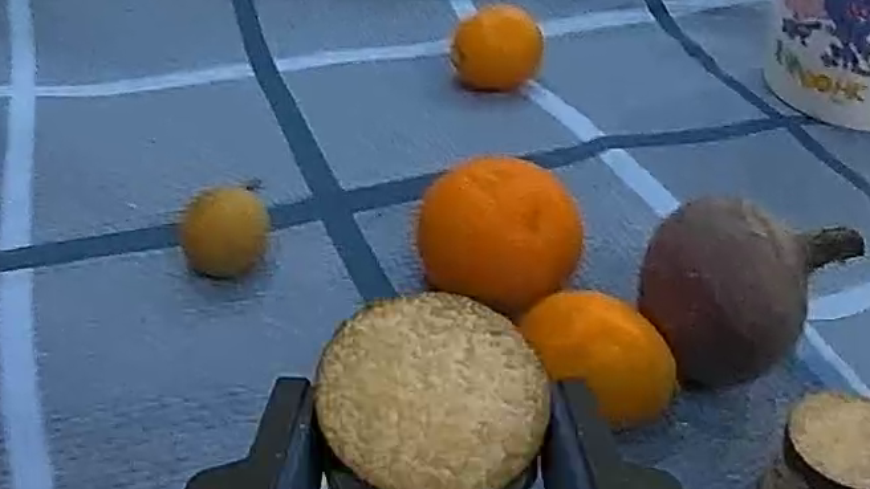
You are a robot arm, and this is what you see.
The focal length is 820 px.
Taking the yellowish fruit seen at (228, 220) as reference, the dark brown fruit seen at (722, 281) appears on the right side in the photo.
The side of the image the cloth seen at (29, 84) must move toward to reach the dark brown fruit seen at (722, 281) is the right.
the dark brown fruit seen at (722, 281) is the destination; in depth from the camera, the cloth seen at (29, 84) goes closer
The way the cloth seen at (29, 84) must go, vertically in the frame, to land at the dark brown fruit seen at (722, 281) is down.
